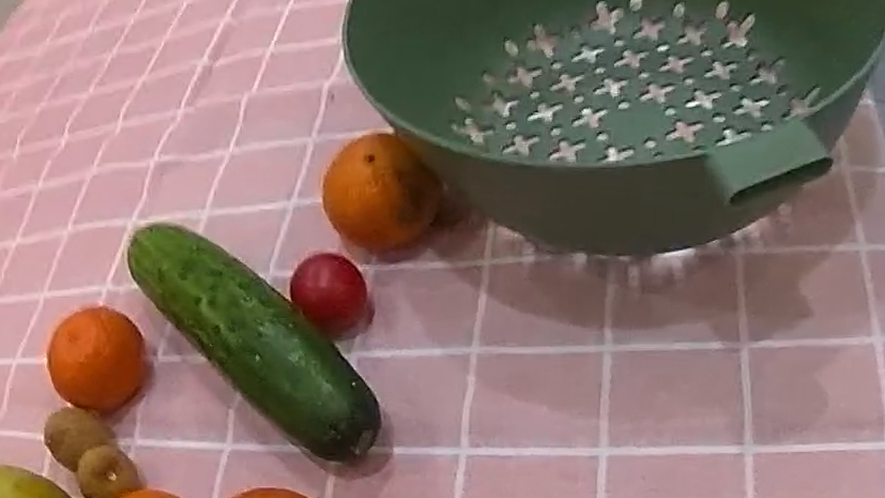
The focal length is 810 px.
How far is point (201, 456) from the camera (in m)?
0.290
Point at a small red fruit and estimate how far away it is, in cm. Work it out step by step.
Position in the image: (327, 291)
Edge pixels: (301, 261), (364, 325)
Span in the image = sqrt((364 - 301)**2 + (325 - 261)**2) = 90 px
Real span ~ 3.4 cm
Distance from the camera = focal length * real span / span in the image = 810 * 3.4 / 90 = 30.6 cm
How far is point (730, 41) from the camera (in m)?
0.338
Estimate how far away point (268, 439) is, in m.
0.288
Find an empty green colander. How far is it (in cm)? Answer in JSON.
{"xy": [620, 59], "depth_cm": 34.8}
